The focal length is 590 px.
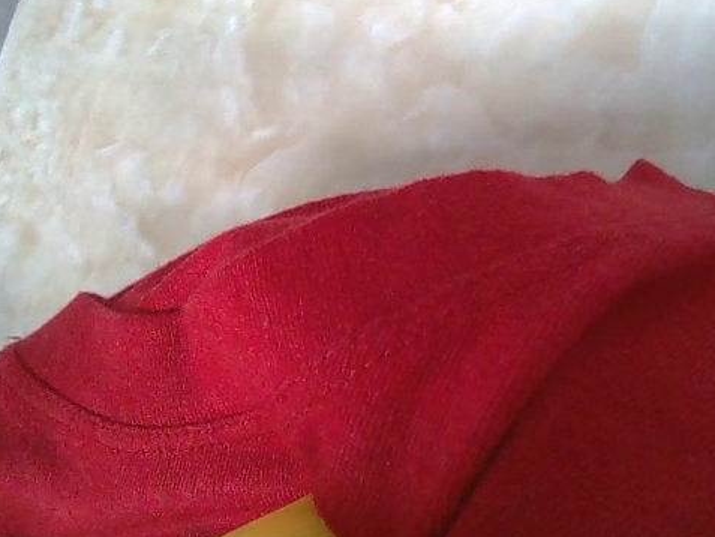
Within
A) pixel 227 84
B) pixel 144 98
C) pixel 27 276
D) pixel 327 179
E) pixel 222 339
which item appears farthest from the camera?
pixel 27 276

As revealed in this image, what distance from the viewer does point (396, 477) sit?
0.063m

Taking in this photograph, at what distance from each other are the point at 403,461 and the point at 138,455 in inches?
2.65

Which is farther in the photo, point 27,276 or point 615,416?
point 27,276

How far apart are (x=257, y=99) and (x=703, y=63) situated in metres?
0.176

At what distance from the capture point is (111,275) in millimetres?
306

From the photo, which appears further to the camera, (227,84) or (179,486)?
(227,84)

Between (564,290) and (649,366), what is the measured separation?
13 mm

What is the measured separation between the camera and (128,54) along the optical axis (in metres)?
0.344

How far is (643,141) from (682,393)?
4.32 inches

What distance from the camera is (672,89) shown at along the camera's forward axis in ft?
0.488

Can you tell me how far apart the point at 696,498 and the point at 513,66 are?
154 millimetres

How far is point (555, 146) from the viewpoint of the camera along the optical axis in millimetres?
167

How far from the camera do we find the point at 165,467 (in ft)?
0.355

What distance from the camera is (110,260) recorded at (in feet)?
1.017

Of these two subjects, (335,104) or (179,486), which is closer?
(179,486)

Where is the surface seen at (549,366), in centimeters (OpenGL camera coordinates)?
(2.1, -1.1, -6.2)

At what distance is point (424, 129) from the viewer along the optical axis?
0.650 feet

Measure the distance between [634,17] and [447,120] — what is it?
62mm

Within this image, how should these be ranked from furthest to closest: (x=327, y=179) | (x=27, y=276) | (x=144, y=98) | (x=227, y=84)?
1. (x=27, y=276)
2. (x=144, y=98)
3. (x=227, y=84)
4. (x=327, y=179)

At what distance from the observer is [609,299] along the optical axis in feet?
0.210

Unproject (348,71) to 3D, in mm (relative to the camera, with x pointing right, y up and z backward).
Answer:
(-3, 75, -227)

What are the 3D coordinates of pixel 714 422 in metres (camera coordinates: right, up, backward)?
(0.037, -0.016, -0.058)
